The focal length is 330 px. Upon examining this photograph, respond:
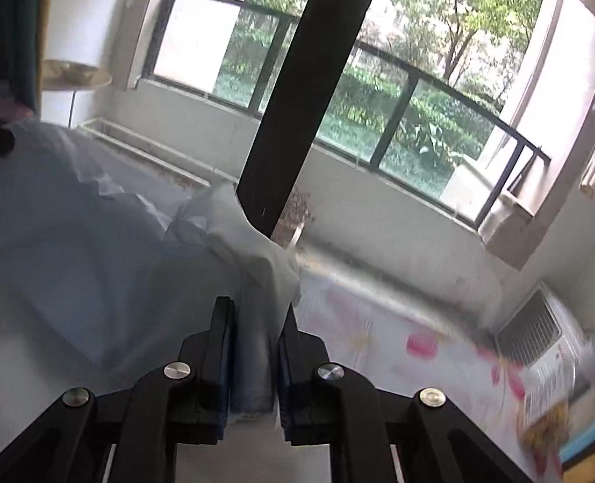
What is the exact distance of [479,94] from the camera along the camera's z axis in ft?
4.804

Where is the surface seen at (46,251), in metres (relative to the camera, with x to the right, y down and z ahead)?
(-0.129, 0.007, 0.136)

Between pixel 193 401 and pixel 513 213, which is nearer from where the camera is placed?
pixel 193 401

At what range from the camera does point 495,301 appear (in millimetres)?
1800

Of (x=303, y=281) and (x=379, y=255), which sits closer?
(x=303, y=281)

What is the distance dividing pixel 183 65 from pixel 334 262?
1.429 meters

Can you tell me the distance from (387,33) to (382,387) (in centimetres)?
169.2

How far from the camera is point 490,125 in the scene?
1.508m

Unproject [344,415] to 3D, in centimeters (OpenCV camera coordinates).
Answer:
(1.1, 3.7, 6.4)

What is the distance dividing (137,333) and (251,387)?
63 millimetres

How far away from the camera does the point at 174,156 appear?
1777 mm

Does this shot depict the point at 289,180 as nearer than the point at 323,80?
No

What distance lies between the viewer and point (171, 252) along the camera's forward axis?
125 mm

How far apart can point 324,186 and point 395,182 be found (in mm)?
390

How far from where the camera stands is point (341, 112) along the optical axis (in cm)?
164.6

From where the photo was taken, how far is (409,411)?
7.1cm

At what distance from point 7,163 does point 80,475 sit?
179 millimetres

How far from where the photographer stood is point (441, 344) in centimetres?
31.3

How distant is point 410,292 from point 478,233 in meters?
0.528

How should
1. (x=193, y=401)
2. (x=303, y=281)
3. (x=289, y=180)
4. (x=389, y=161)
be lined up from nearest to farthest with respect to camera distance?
1. (x=193, y=401)
2. (x=303, y=281)
3. (x=289, y=180)
4. (x=389, y=161)

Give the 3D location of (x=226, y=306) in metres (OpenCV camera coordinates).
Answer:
(-0.023, 0.021, 0.105)

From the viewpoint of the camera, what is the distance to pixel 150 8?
139.2 cm

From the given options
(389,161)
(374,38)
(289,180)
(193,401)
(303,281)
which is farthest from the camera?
(389,161)
